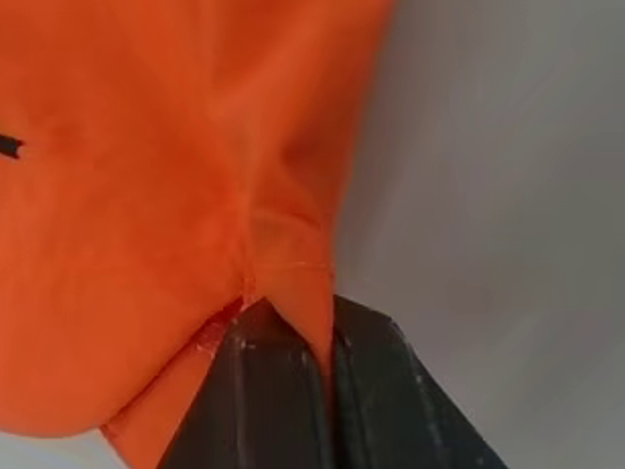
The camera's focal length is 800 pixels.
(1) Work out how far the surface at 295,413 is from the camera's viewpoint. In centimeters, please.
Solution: 7.0 cm
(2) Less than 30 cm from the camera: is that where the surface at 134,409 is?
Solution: yes
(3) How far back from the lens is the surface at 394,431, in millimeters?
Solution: 69 mm
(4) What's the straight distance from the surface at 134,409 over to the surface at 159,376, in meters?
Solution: 0.007 m
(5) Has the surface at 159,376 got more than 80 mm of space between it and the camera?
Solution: yes
